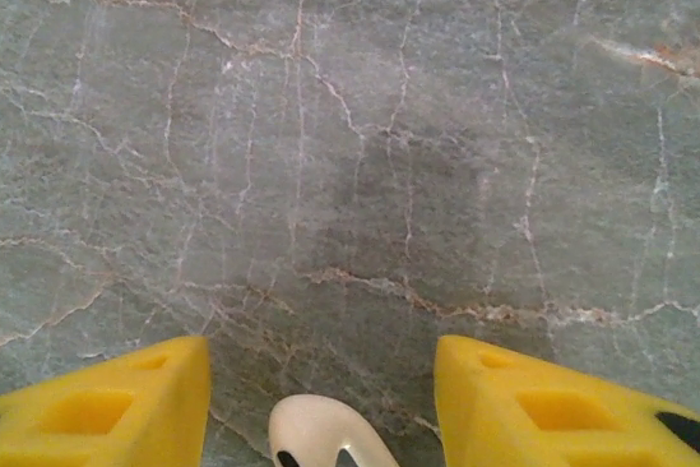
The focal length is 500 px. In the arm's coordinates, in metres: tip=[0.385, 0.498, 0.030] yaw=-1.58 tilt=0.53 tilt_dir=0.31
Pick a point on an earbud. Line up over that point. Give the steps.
Earbud: pixel (313, 428)
Going straight down, the gripper lands at: (326, 351)
Offset right in the image ≈ -0.001 m
Offset up in the image ≈ -0.012 m
Image right, in the arm's axes = (cos(yaw), sin(yaw)) = (cos(-1.58), sin(-1.58)) = (-0.009, -1.000)
Image up, in the arm's axes = (-sin(yaw), cos(yaw)) = (1.000, -0.009)
Move = offset right × image right + offset up × image up = -0.001 × (-0.009, -1.000) + (-0.012) × (1.000, -0.009) = (-0.012, 0.001) m
New position = tip + move = (0.385, 0.498) + (-0.012, 0.001) = (0.373, 0.499) m
Length of the move = √((-0.012)² + 0.001²) = 0.012 m
Lined up before moving (within 0.02 m)? 0.012 < 0.02, so yes
